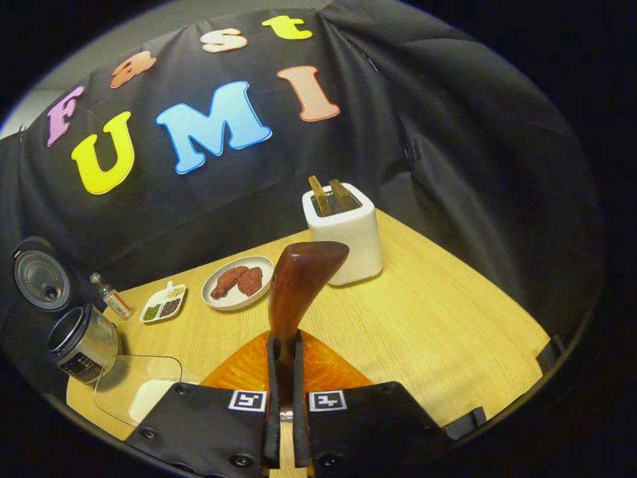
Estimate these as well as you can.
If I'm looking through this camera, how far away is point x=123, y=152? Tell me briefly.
Relative to the camera, point x=123, y=152 sits at a depth of 17.6 inches.
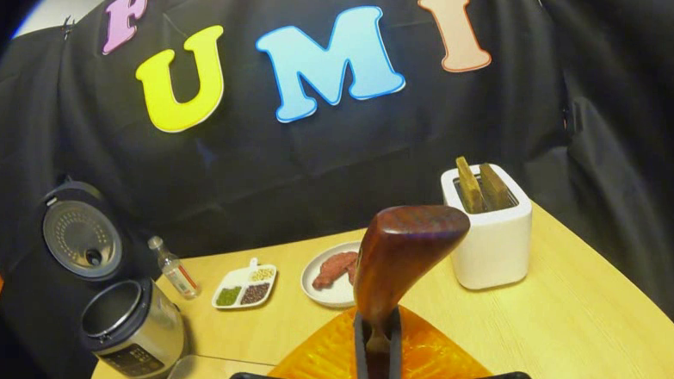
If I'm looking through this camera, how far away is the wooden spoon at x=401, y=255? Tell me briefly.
Relative to the camera, the wooden spoon at x=401, y=255 sits at a depth of 3.4 inches.
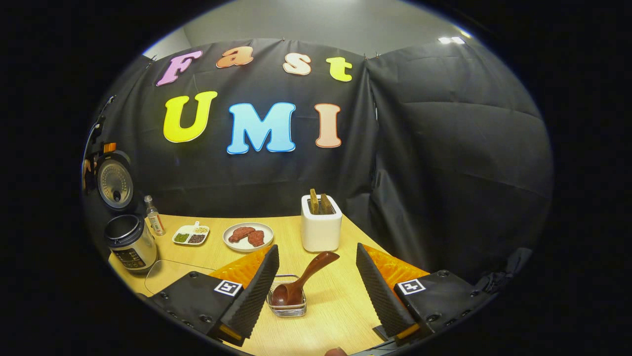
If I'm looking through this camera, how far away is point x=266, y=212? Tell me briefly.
Relative to the camera, point x=266, y=212 sits at a depth of 33.0 inches.
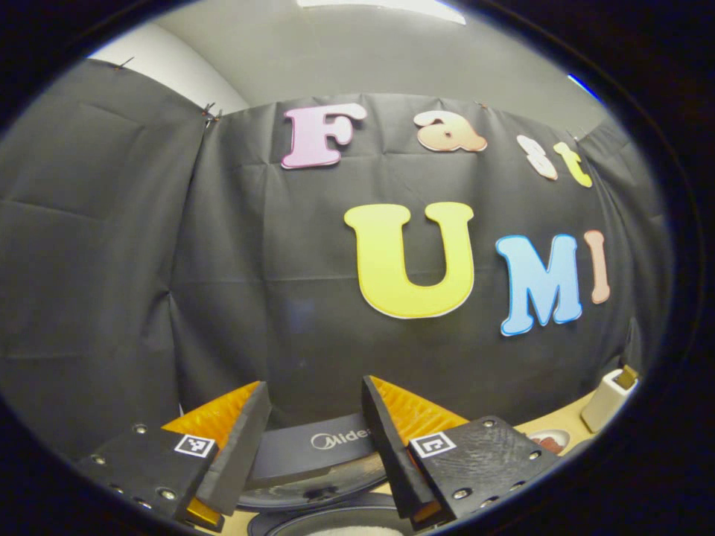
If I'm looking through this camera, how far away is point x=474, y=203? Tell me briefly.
Relative to the camera, point x=474, y=203 sits at a depth of 24.4 inches.
